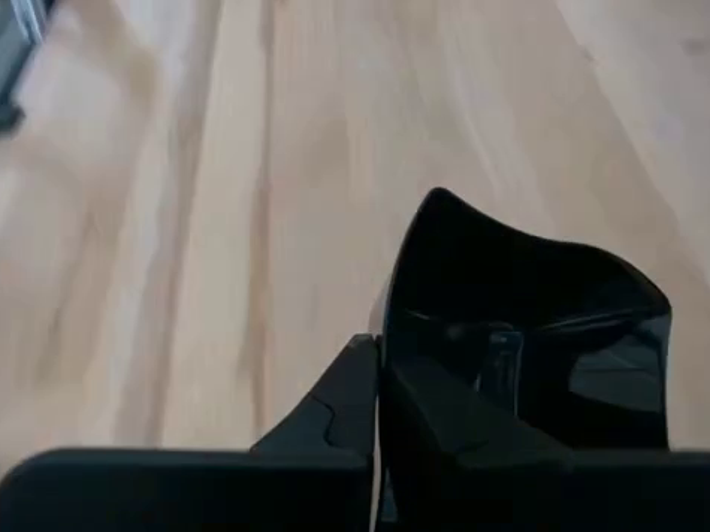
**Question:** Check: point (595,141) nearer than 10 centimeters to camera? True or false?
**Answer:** False.

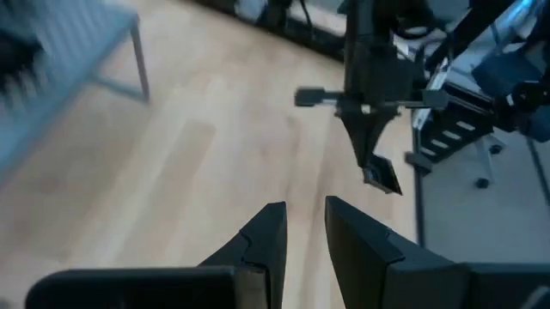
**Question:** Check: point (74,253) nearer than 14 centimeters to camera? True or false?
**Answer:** False.

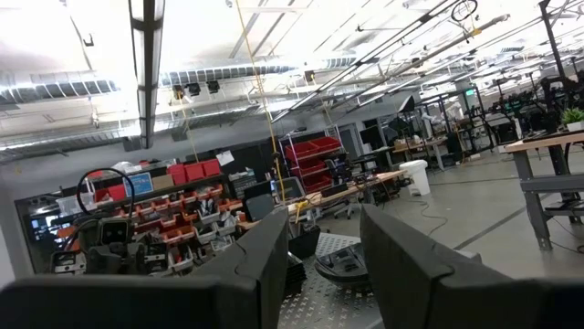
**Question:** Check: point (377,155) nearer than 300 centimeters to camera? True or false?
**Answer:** False.

